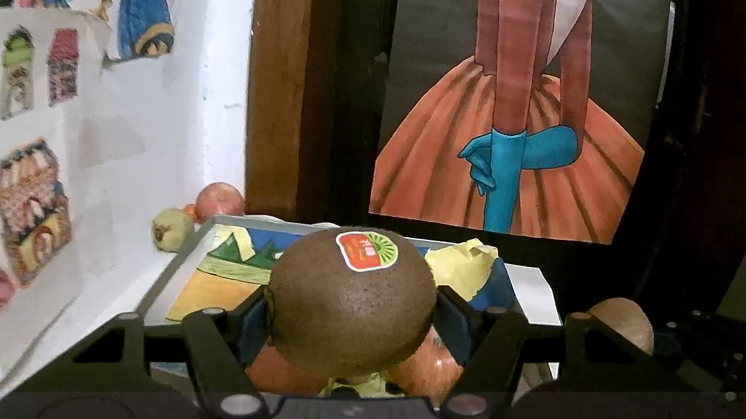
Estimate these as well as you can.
Is the stickered kiwi at pixel (351, 297) small enough across to fit a 8 centimeters opening? Write 1 for yes and 0 for no.
1

Give me the range from the camera to the pale pear-like fruit at pixel (172, 227).
42.4 centimeters

Work out how far the stickered kiwi at pixel (351, 297) is from the pale pear-like fruit at pixel (172, 227).
37.5 centimeters

